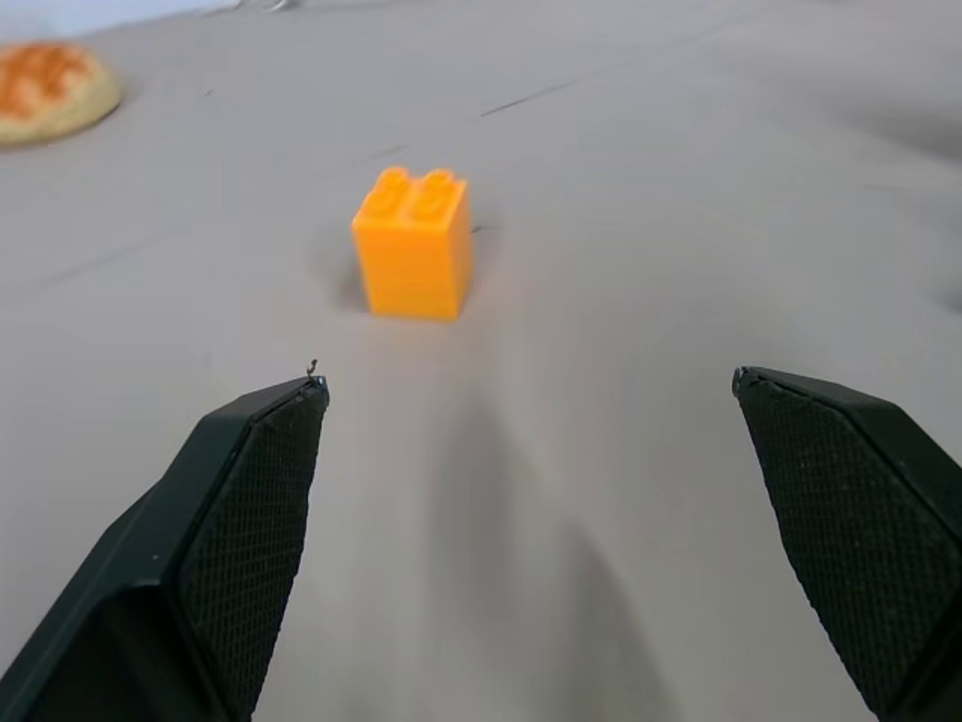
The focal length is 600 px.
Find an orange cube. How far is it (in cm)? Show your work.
Location: (414, 245)
Edges: (412, 175), (412, 318)
Span in pixels = 318 − 175 = 143 px
True span ≈ 4.9 cm
Distance from the camera = focal length × true span ÷ span in pixels = 600 × 4.9 ÷ 143 = 20.6 cm
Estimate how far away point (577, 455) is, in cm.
16.4
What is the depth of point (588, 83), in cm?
37.7
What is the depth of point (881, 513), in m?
0.07
